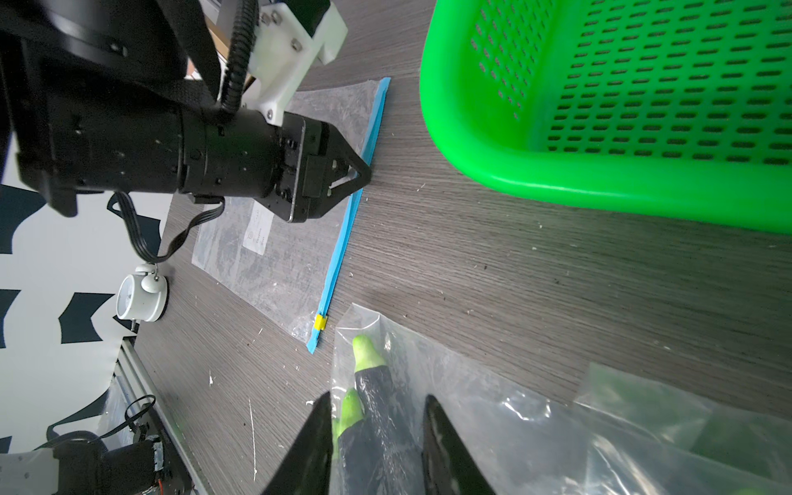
sideways move needed to align with the filled bags near (472, 407)? Tell me briefly. Answer: Should be 6.0 centimetres to the right.
how far do I still have to push forward to be even with the filled bags near (472, 407)
Tell me briefly. Answer: About 6.1 centimetres, forward only.
